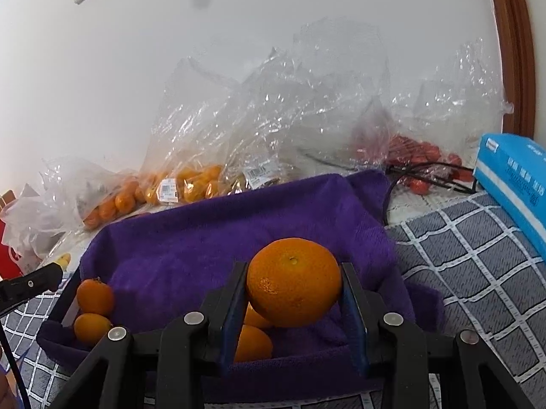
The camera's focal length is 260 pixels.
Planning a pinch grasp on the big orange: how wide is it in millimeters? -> approx. 38 mm
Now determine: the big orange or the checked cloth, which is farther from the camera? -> the checked cloth
